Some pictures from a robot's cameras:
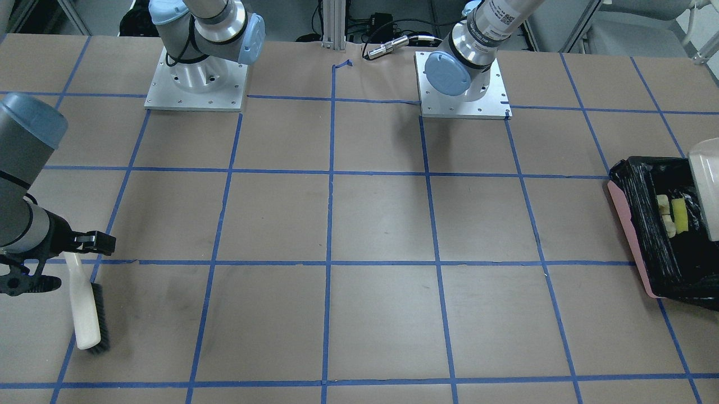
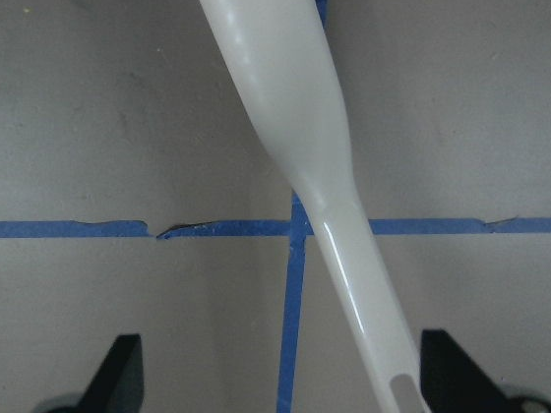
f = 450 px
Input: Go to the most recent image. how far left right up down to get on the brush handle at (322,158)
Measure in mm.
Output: 18 to the right / 64 up
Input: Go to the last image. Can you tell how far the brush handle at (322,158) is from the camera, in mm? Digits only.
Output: 180
